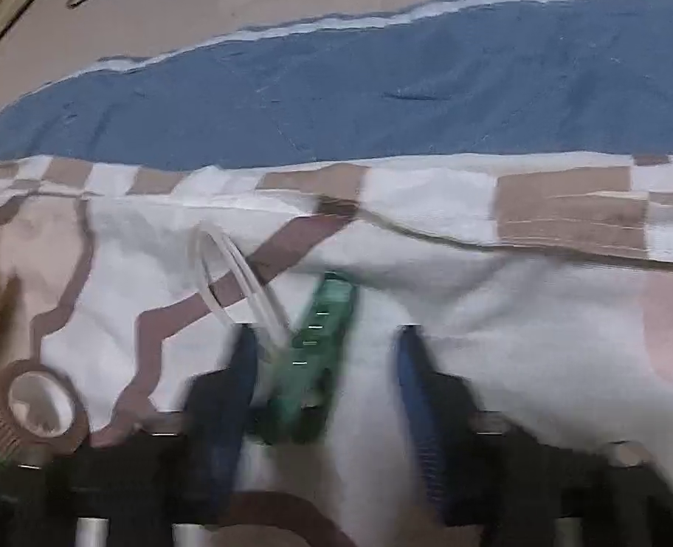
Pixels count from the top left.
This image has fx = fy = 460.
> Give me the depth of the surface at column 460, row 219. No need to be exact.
Maybe 112 millimetres.
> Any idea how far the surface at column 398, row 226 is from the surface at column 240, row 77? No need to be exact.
Close to 129 millimetres.
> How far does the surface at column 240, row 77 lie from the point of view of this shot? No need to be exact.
197 millimetres, roughly.
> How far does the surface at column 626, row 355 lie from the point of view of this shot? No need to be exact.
That's 94 millimetres.
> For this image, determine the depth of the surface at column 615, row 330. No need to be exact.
Maybe 96 millimetres.
